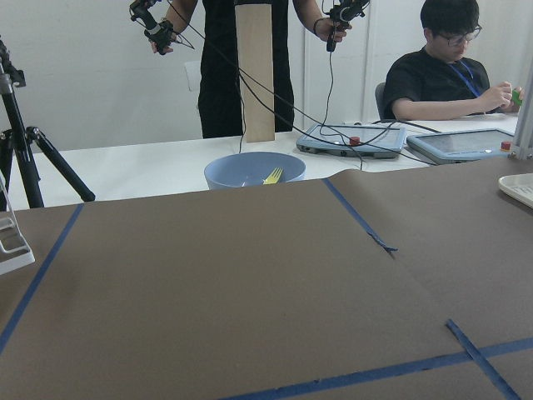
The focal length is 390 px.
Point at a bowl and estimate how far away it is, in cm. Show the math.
Position in the image: (241, 170)
Edges: (204, 173), (304, 163)
Apparent size = sqrt((304 - 204)^2 + (173 - 163)^2) = 100 px
Physical size ≈ 19.7 cm
Depth = focal length * physical size / apparent size = 390 * 19.7 / 100 = 76.8 cm
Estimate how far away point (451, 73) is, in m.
1.525
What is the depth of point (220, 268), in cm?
43.9
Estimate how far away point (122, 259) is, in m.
0.463
